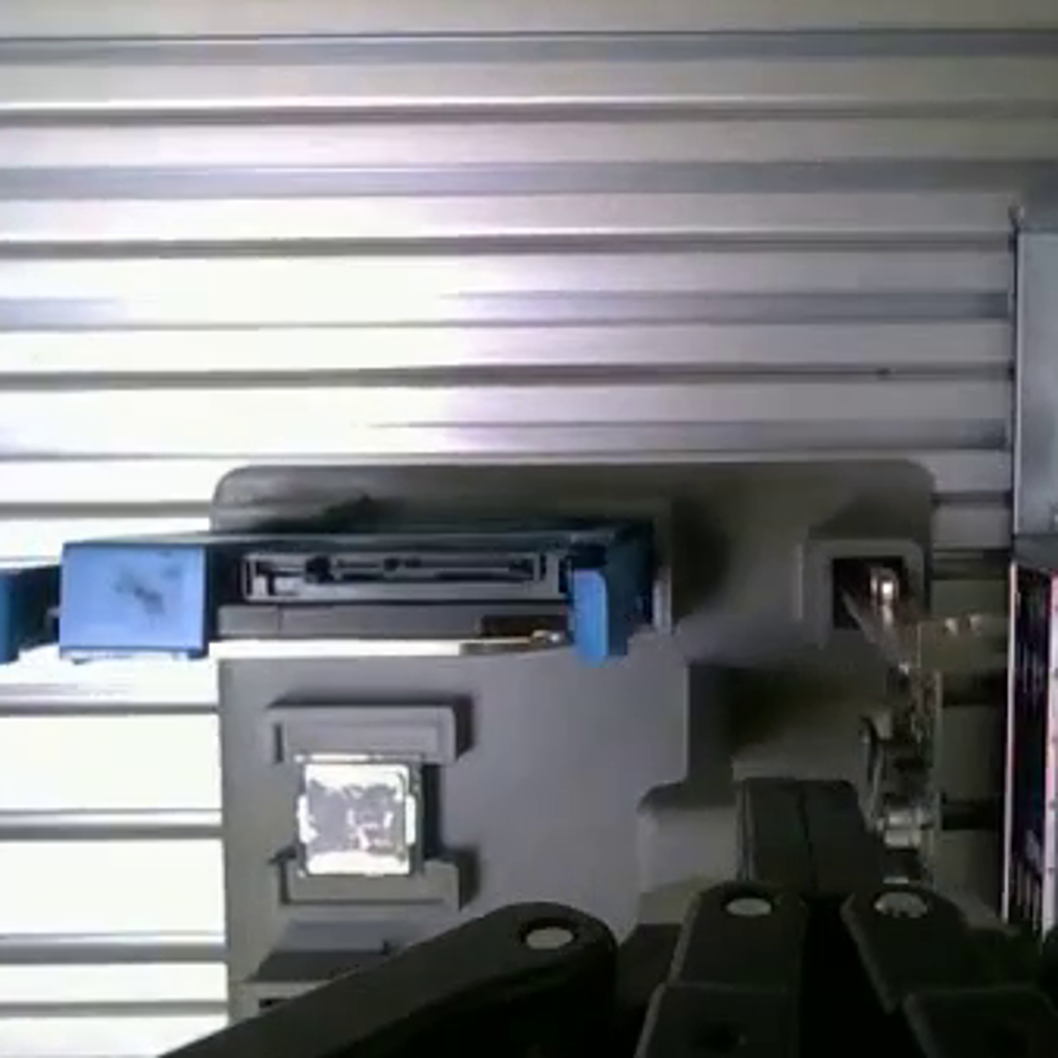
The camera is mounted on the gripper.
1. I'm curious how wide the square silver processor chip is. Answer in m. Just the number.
0.035
